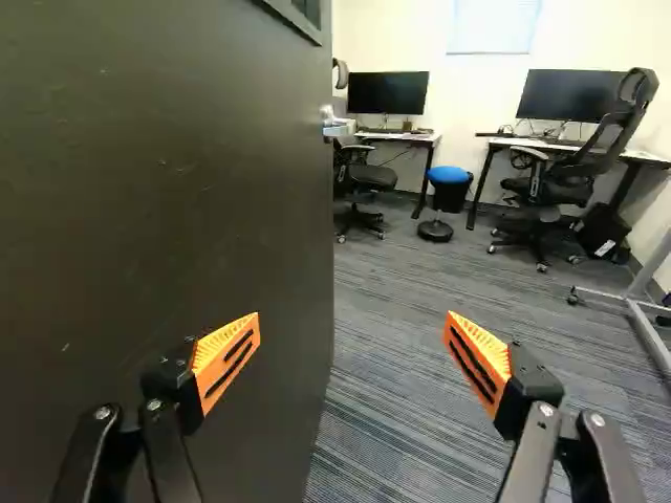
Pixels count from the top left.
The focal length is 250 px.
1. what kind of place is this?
it looks like an office room with desks and rolling chairs on a striped grey carpet.
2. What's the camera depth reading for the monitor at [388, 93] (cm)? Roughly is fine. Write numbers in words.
Two hundred forty-six centimetres
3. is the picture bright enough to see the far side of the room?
yes, the far side is brightly lit and easy to make out, though the dark surface on the left is dim.
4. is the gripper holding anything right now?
no, its jaws are open with nothing between them.
